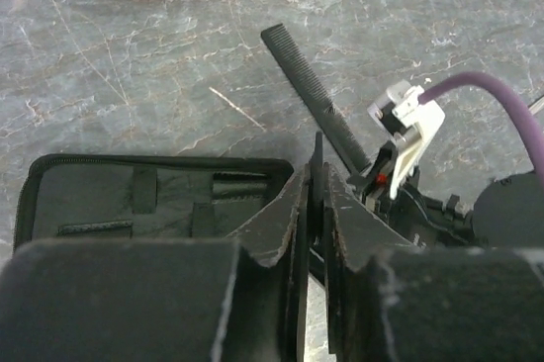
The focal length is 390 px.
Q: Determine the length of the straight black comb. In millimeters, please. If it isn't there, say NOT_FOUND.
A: 182
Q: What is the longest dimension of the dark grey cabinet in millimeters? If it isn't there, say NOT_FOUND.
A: NOT_FOUND
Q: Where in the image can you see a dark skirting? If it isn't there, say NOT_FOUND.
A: NOT_FOUND
